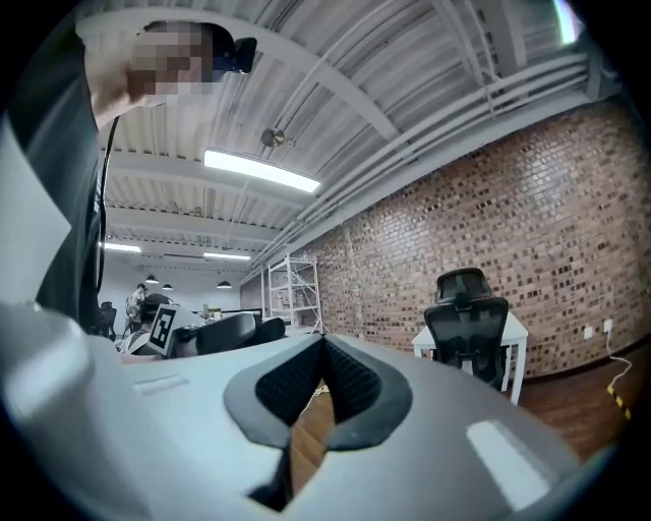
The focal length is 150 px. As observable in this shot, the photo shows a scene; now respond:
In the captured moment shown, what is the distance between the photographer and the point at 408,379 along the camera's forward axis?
0.053 metres

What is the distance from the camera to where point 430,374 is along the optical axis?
0.051 m

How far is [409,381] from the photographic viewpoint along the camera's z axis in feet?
0.168
